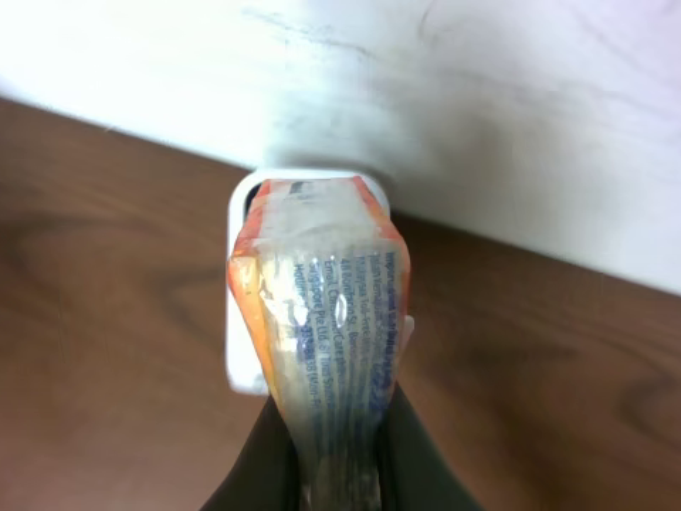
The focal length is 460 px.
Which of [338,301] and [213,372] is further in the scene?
[213,372]

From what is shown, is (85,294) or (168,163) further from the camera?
(168,163)

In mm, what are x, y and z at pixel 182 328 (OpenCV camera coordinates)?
(-104, 48, 300)

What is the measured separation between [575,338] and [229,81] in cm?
28.9

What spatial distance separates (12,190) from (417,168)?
0.285 meters

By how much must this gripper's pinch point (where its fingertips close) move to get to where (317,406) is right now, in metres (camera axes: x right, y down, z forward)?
(0.000, -0.012, -0.025)

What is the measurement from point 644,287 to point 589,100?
0.675 feet

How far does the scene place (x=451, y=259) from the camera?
0.342 m

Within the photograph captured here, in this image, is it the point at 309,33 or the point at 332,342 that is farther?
the point at 309,33

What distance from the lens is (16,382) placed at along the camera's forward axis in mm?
276

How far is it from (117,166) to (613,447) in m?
0.397

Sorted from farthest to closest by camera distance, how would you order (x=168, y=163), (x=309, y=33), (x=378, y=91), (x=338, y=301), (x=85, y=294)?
1. (x=168, y=163)
2. (x=85, y=294)
3. (x=378, y=91)
4. (x=309, y=33)
5. (x=338, y=301)

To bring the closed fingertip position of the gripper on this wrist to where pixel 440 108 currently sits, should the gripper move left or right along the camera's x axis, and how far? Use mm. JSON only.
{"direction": "right", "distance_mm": 55}

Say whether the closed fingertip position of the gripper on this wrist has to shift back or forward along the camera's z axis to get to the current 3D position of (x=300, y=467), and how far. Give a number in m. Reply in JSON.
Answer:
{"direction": "back", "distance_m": 0.030}

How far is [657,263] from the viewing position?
0.325 meters

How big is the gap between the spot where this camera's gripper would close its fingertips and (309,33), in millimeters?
187

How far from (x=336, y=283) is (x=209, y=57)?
0.748 feet

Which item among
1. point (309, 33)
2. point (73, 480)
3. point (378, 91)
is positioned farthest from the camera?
point (73, 480)

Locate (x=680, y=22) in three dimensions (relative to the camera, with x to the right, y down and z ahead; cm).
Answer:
(12.5, -8.6, 17.2)

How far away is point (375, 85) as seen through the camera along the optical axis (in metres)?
0.239

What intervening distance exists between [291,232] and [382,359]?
2.4cm

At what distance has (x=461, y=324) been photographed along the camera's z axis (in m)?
0.325

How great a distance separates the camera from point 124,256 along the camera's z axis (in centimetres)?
31.2

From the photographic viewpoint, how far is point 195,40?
9.54 inches

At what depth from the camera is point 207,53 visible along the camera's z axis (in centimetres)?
24.9

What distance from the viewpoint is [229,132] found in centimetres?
31.1

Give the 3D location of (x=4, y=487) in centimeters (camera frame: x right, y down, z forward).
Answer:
(-19.3, 13.3, 25.6)
